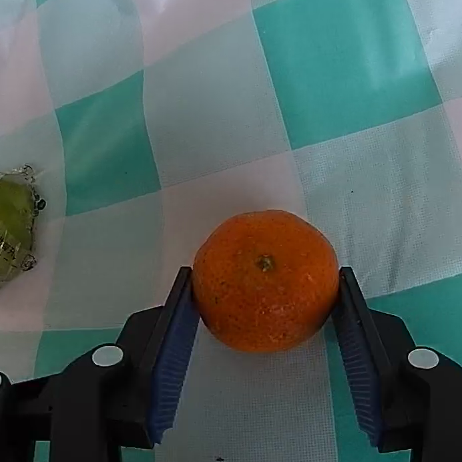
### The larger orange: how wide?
Roughly 39 millimeters.

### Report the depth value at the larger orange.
Its depth is about 102 millimeters.

